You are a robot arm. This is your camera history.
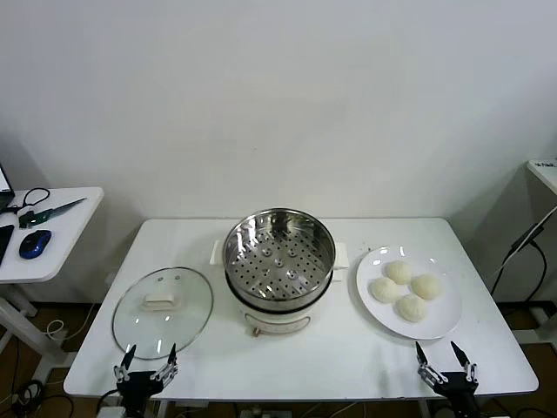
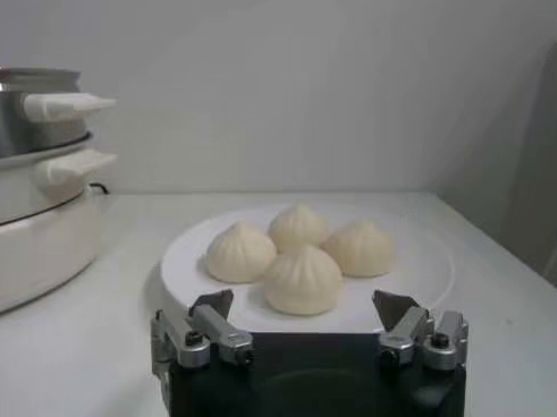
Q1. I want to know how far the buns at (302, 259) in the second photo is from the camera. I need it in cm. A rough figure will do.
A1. 34 centimeters

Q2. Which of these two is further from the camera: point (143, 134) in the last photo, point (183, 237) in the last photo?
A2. point (143, 134) in the last photo

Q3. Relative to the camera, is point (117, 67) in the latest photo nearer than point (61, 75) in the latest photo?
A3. no

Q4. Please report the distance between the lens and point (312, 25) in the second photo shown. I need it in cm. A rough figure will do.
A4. 63 centimeters

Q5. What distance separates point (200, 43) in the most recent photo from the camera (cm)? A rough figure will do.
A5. 64 centimeters

